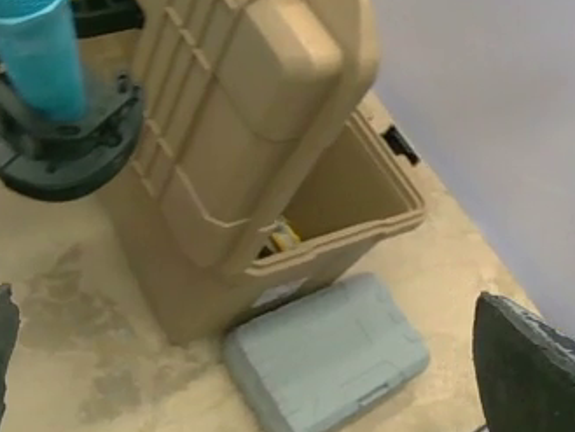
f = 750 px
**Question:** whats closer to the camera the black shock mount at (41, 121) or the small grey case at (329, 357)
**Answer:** The black shock mount.

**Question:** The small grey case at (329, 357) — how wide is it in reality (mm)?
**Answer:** 122 millimeters.

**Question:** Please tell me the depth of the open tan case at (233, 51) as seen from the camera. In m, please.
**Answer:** 0.404 meters.

